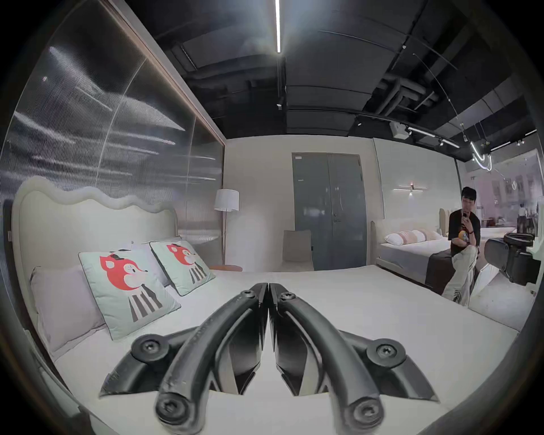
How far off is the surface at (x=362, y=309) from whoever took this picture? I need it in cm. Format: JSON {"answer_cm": 60.6}
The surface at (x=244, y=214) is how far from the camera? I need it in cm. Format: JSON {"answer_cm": 297.9}
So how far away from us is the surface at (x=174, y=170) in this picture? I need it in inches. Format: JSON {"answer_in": 60.8}
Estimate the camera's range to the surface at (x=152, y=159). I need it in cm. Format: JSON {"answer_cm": 116.8}
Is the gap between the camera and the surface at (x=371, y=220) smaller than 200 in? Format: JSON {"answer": true}
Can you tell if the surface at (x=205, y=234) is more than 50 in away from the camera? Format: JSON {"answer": true}
